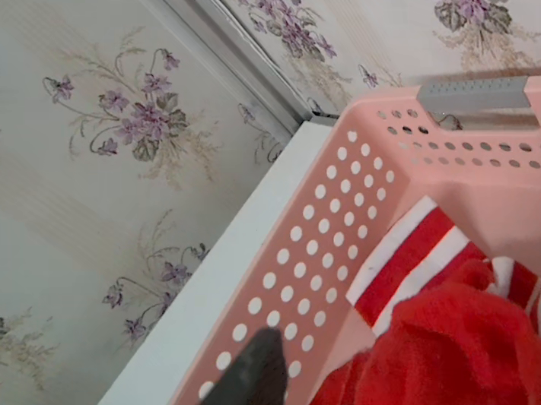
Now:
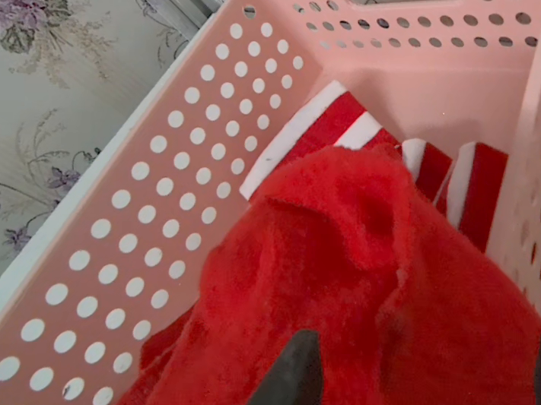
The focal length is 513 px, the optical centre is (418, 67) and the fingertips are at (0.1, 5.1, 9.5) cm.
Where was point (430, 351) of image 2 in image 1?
out of view
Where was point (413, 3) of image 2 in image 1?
[495, 131]
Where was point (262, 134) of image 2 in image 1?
[362, 243]
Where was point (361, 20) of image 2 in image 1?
[447, 142]
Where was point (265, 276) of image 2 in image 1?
[413, 392]
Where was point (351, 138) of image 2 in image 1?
[442, 250]
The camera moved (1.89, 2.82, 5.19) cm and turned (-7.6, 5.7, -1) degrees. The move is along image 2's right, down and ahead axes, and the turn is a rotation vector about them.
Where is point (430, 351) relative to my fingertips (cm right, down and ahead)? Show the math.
Same point in image 1: out of view, so can't triangulate
Estimated depth ≈ 10.9 cm
Right of the camera ≈ 0.3 cm
Down from the camera ≈ 5.6 cm
From the fingertips = (right, down, depth) - fingertips = (0.3, 5.6, 10.9) - (0.1, 5.1, 9.5) = (0.2, 0.5, 1.4) cm
Between the fingers? maybe
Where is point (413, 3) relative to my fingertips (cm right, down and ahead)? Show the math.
Same point in image 1: (495, 131)
Lens distortion: small, but non-square pixels can throw off triangulation
Estimated depth ≈ 28.3 cm
Right of the camera ≈ -0.3 cm
Down from the camera ≈ -3.3 cm
From the fingertips = (right, down, depth) - fingertips = (-0.3, -3.3, 28.3) - (0.1, 5.1, 9.5) = (-0.4, -8.4, 18.8) cm
Between the fingers? no
